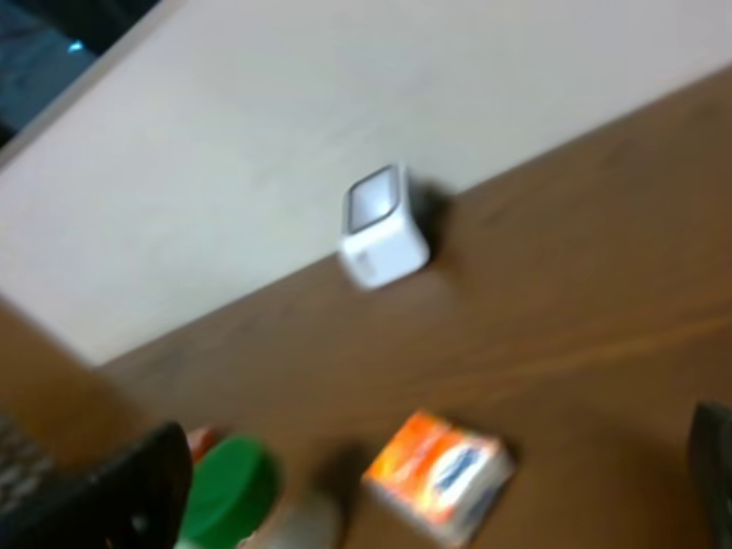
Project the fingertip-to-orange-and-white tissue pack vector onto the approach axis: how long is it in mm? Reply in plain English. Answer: The approach depth from the fingertips to the orange-and-white tissue pack is about 127 millimetres.
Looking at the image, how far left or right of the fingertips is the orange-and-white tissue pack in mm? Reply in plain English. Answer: Centering the tool tip on the orange-and-white tissue pack calls for a sideways translation of 6 millimetres to the right.
